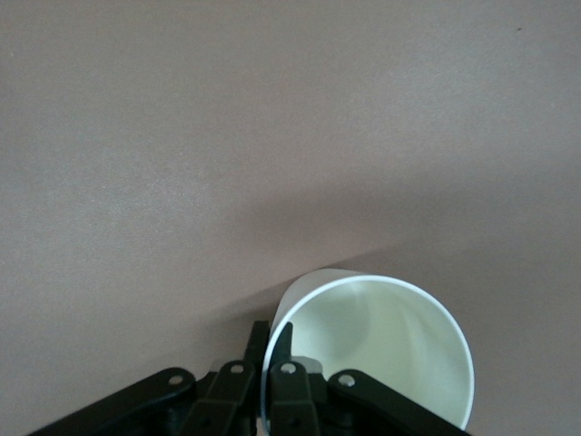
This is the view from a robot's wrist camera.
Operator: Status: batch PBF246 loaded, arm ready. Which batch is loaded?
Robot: PBF246
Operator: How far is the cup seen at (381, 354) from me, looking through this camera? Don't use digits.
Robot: one hundred ninety-one millimetres
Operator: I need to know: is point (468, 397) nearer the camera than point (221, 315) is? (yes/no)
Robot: yes
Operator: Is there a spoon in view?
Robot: No, there is no spoon in view.
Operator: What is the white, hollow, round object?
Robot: It is a white cup.
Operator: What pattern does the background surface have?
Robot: Plain, no clear pattern
